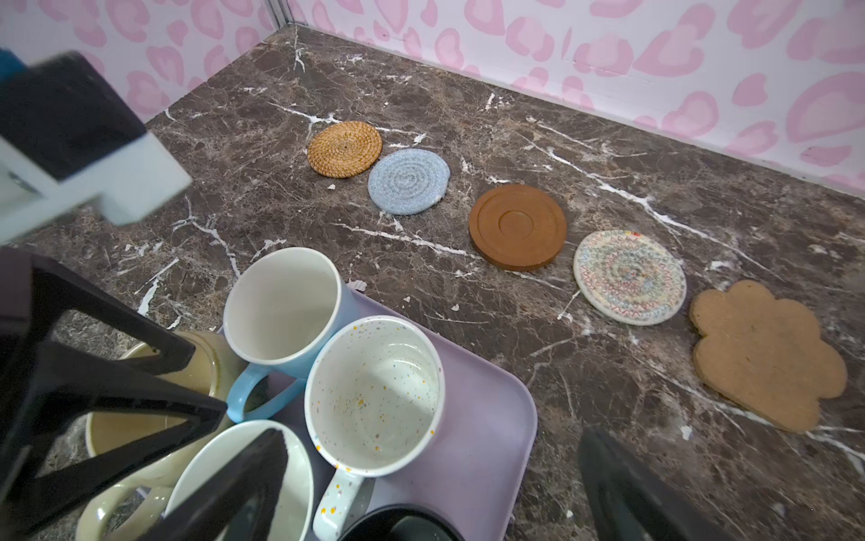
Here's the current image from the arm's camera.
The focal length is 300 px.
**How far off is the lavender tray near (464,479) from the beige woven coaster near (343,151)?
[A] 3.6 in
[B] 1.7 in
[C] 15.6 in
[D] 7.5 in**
C

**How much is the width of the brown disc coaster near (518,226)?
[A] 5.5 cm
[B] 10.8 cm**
B

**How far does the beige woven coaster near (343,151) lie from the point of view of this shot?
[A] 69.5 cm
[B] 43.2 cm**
B

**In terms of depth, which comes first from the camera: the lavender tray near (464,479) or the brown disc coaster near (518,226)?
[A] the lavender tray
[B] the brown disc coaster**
A

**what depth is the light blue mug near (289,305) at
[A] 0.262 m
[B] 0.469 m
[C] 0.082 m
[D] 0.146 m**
A

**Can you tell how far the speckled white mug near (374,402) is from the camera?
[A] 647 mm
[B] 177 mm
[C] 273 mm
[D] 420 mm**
C

